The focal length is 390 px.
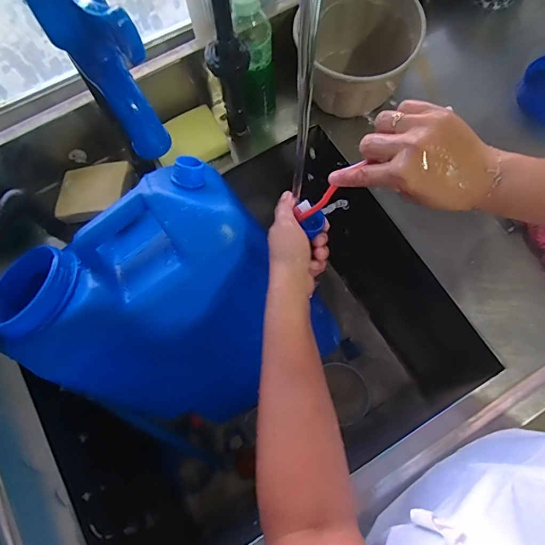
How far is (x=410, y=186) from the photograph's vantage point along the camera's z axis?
0.34 m

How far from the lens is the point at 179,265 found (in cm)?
45.4

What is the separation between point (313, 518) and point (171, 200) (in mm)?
328

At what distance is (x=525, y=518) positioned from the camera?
8.46 inches

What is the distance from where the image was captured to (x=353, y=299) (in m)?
0.88

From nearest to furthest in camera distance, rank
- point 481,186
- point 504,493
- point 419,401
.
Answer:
point 504,493 → point 481,186 → point 419,401

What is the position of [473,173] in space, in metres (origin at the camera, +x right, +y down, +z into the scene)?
(0.170, -0.084, 0.334)

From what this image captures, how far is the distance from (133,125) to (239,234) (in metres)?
0.26

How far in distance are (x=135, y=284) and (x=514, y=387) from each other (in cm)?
46.9

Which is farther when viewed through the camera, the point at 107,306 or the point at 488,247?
the point at 488,247

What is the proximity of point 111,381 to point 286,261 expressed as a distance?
30.6 cm

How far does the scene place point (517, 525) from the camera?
217mm

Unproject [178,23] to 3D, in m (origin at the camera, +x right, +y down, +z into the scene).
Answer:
(-0.149, -0.393, 0.624)

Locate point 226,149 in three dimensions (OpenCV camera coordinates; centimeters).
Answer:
(-6.9, -18.4, 58.7)

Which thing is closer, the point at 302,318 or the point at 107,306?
the point at 302,318

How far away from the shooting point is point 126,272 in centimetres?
48.1

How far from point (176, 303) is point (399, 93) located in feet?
1.52

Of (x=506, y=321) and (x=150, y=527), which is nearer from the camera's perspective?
(x=506, y=321)

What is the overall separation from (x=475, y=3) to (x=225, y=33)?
1.604 ft

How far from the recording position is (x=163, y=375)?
21.56 inches

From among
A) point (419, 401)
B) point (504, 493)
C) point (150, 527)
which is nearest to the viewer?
point (504, 493)

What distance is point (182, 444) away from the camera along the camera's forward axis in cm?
71.5

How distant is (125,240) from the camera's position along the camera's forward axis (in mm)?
516
